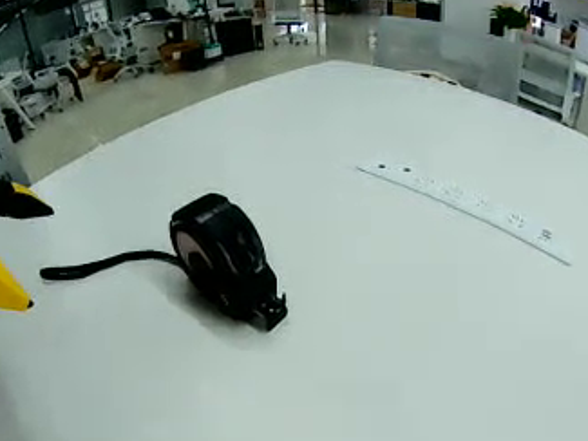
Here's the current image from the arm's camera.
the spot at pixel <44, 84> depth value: 153.2 in
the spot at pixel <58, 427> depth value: 8.4 in
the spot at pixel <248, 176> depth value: 19.5 in
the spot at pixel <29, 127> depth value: 140.9 in
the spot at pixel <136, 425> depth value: 8.6 in
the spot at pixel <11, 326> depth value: 11.7 in
